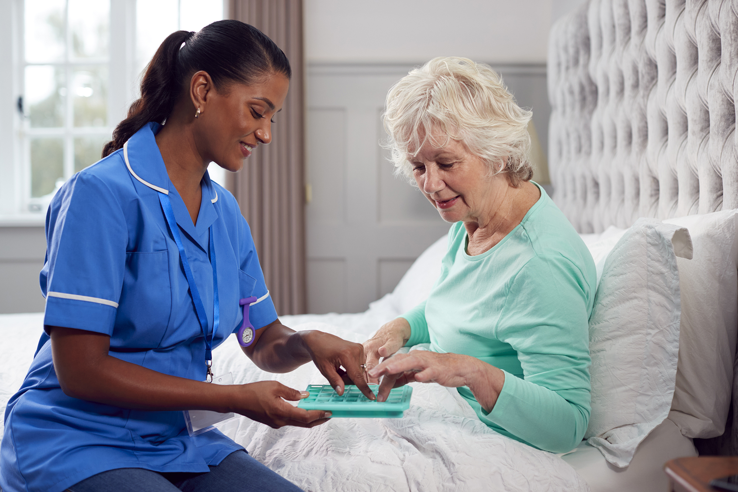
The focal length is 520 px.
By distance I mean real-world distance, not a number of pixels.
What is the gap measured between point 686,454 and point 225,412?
3.28 feet

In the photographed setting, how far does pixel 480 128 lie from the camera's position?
1188 mm

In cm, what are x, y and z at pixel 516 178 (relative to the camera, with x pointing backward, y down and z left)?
(-127, -17, -36)

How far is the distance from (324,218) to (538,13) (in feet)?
6.03

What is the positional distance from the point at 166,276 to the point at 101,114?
3.06 meters

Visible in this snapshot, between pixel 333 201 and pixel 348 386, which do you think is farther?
pixel 333 201

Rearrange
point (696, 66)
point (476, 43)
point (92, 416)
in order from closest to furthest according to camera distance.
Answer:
point (92, 416) → point (696, 66) → point (476, 43)

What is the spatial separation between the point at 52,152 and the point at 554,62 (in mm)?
3230

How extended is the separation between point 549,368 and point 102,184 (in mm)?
920

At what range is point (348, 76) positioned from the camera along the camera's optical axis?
3275 millimetres

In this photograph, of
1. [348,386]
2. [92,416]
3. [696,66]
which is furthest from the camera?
[696,66]

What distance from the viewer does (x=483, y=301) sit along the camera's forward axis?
117cm

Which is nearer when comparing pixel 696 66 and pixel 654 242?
pixel 654 242

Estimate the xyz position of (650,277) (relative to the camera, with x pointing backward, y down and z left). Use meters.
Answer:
(-1.15, 0.07, -0.62)

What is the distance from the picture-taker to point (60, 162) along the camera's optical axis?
3527 mm

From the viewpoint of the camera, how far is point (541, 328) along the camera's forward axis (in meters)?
1.04

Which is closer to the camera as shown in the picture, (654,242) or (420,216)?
(654,242)

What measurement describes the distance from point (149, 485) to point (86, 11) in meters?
3.55

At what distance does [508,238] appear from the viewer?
1.19m

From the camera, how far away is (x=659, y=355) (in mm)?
1120

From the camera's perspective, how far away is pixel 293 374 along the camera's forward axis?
1500 millimetres

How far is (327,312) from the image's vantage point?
341 centimetres

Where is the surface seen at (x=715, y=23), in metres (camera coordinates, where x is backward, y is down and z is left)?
(-1.43, -0.62, -0.96)
